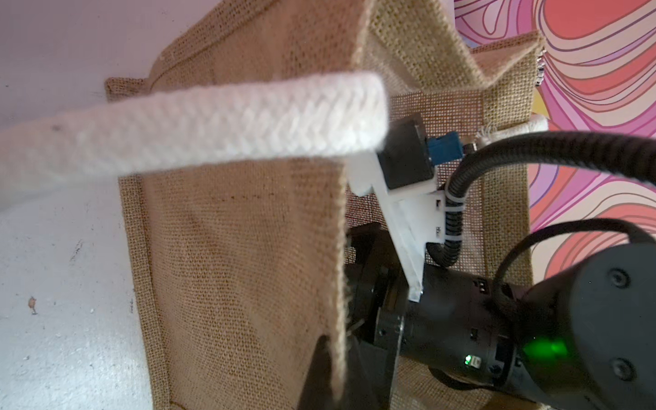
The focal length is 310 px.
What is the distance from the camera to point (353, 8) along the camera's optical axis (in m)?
0.071

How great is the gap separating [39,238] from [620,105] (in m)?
0.884

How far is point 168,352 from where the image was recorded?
0.806 ft

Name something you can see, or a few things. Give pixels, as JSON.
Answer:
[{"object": "white rope handle", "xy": [224, 125]}]

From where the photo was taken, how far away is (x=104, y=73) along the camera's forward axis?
0.726 ft

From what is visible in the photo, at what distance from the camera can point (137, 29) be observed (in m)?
0.235

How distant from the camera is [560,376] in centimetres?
13.1

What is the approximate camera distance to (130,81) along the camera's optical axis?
0.230 metres

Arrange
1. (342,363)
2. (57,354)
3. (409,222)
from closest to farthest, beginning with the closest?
1. (342,363)
2. (409,222)
3. (57,354)

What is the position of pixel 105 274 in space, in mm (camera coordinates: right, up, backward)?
(-163, -48, -231)

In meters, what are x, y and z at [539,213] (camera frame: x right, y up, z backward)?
(0.497, -0.017, -0.719)

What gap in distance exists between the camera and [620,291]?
121mm

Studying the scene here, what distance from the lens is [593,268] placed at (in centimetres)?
12.6

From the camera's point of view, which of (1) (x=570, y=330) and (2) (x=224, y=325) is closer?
(1) (x=570, y=330)

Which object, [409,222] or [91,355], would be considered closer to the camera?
[409,222]

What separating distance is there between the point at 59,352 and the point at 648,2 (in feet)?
3.117

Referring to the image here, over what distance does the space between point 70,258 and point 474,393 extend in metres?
0.291

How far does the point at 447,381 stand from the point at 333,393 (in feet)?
0.562
